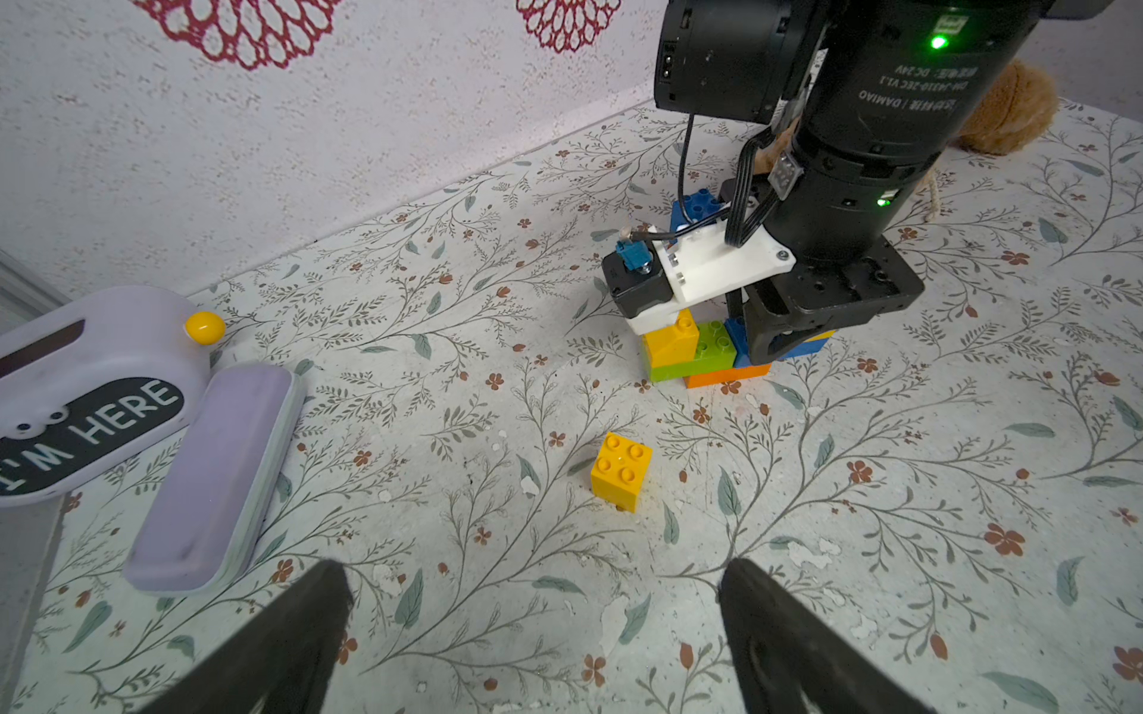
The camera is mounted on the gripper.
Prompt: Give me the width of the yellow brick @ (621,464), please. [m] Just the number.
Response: 0.033

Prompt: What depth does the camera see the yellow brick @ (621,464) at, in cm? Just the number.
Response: 26.3

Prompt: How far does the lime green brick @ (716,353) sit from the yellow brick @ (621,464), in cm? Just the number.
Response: 9.8

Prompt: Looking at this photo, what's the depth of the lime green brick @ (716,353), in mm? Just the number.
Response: 277

